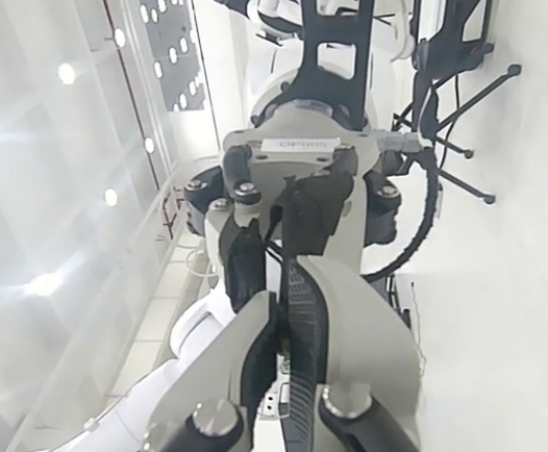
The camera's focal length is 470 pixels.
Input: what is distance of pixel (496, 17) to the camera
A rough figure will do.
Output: roughly 2.6 meters
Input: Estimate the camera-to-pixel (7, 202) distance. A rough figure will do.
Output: roughly 4.8 meters
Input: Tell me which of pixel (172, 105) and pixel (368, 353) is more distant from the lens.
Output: pixel (172, 105)
